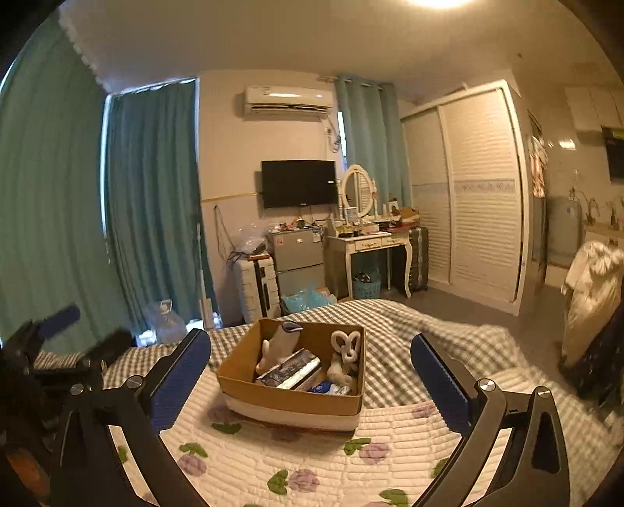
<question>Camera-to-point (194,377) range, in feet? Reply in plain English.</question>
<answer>Roughly 0.3 feet.</answer>
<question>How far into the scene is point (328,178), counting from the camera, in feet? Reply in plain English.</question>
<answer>Looks like 7.4 feet.</answer>
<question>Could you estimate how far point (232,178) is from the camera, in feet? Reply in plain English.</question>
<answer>I'd estimate 6.5 feet.</answer>
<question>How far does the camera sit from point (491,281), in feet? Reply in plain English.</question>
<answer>5.8 feet from the camera.</answer>
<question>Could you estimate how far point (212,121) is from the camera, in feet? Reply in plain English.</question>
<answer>About 6.0 feet from the camera.</answer>
